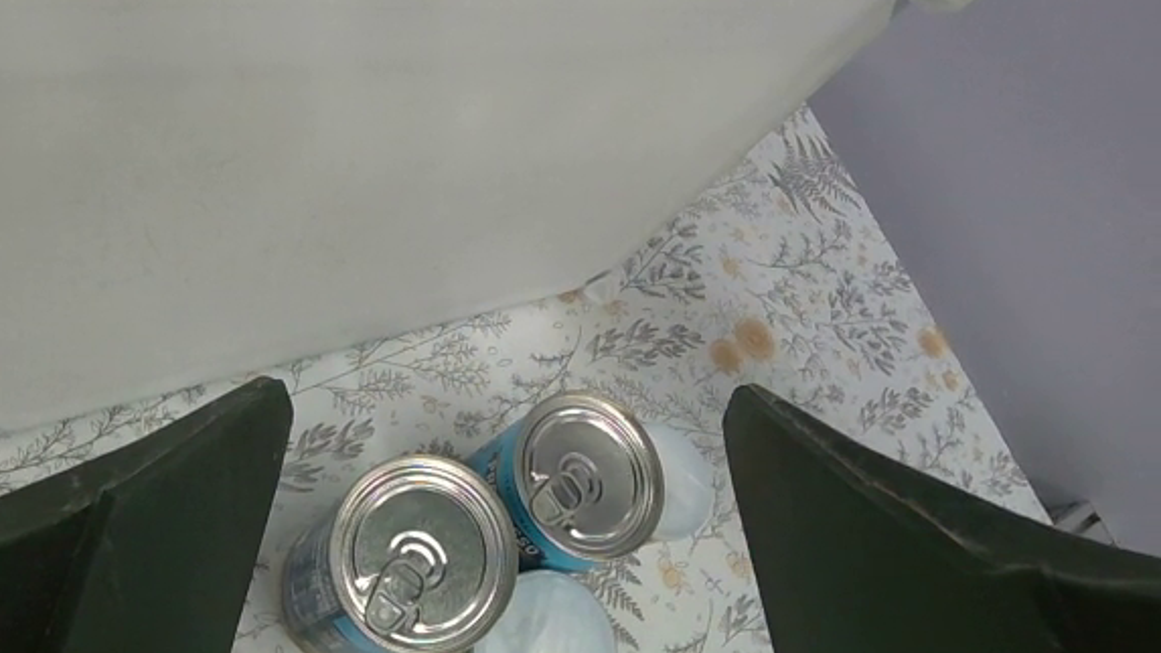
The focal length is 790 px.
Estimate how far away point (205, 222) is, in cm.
28.0
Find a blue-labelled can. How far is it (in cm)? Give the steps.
Position in the image: (574, 471)
Edge pixels: (537, 406), (613, 559)
Apparent size = sqrt((613 - 537)**2 + (559 - 406)**2) = 171 px
Actual size ~ 8.1 cm
Depth = focal length * actual size / apparent size = 790 * 8.1 / 171 = 37.4 cm
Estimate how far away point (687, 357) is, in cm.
60.3
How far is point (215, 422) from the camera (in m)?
0.119
